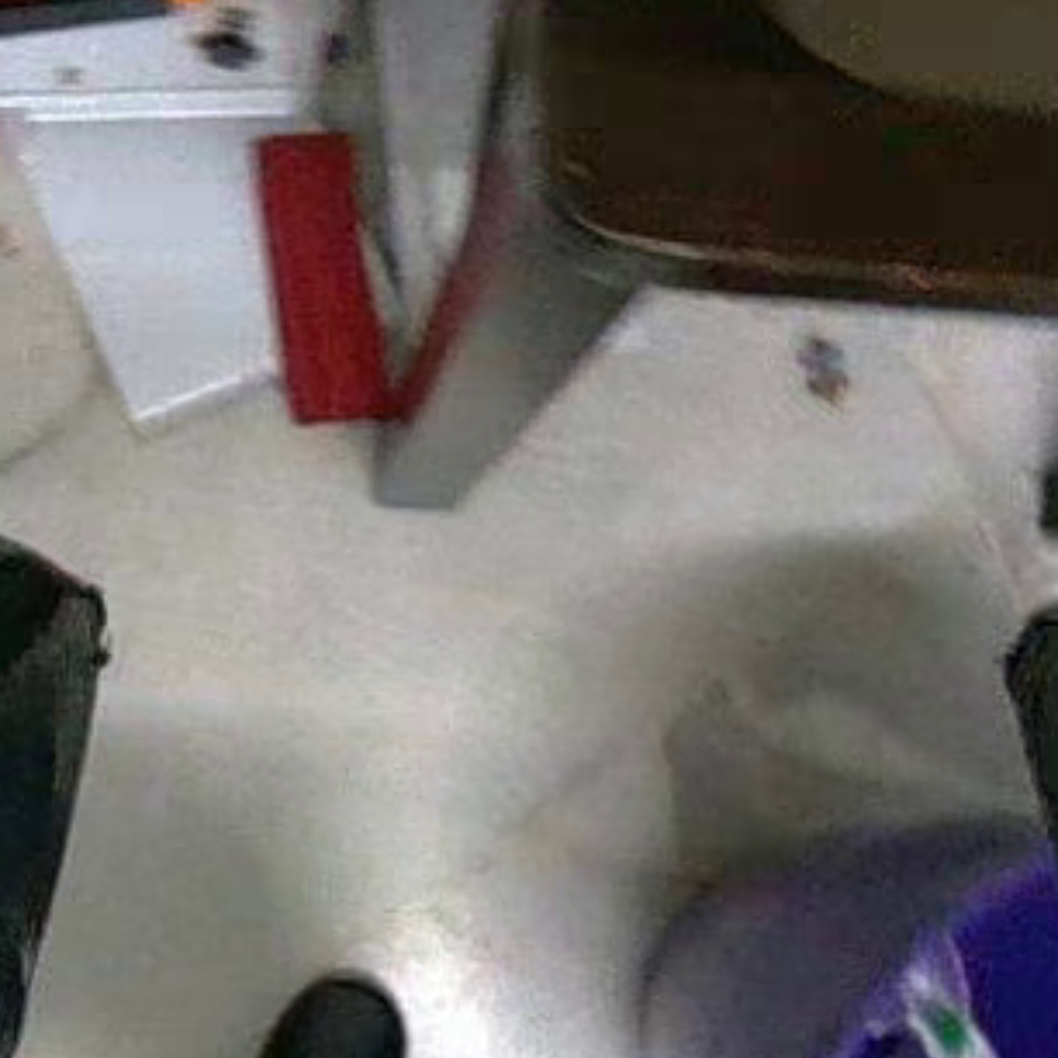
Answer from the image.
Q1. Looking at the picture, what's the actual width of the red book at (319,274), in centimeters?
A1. 4.7 cm

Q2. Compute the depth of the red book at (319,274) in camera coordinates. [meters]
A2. 0.676 m

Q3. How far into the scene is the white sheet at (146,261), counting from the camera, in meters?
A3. 0.679 m

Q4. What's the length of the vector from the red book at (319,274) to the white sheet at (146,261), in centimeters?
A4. 8.5 cm

